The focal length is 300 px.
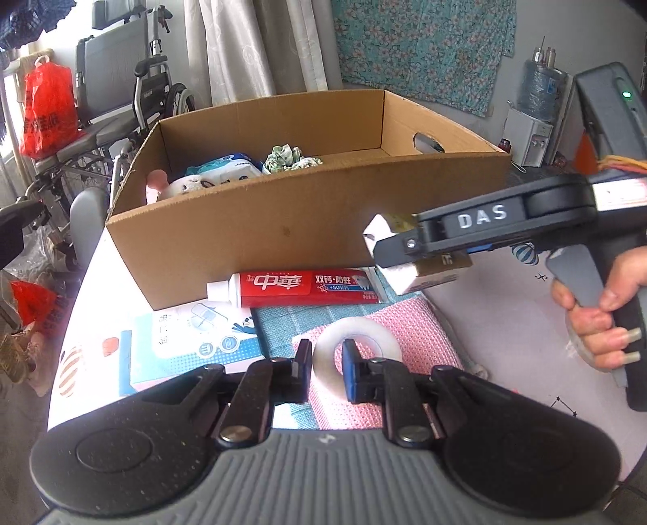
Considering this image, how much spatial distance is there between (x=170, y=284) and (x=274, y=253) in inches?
3.77

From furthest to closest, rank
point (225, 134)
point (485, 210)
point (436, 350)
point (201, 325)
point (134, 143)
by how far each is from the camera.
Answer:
point (134, 143) > point (225, 134) > point (201, 325) > point (436, 350) > point (485, 210)

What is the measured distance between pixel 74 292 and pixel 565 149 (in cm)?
310.7

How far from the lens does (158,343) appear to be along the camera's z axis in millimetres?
223

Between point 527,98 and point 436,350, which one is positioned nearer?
point 436,350

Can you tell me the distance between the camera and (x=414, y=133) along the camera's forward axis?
0.413m

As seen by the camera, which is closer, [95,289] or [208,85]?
[95,289]

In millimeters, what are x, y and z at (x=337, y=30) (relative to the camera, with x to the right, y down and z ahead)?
(64, -1231, 1141)

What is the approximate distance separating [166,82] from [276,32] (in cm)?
60.1

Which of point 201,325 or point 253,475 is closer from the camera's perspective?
point 253,475

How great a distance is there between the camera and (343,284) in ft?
0.913

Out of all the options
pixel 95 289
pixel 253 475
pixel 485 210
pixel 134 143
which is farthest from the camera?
pixel 134 143

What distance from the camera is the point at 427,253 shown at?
0.165m

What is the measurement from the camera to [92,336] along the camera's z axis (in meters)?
0.251

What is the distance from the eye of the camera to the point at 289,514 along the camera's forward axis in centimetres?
3.7

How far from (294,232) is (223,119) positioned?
29.1 centimetres

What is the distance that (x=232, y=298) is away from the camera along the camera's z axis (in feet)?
0.802

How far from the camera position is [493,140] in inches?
70.25

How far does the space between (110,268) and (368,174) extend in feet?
1.098

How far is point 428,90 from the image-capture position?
58.12 inches

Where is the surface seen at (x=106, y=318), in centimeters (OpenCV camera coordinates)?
(-24.1, 4.7, 26.7)

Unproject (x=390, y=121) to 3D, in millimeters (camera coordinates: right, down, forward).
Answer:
(113, -265, 464)

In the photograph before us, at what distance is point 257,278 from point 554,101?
2261 millimetres
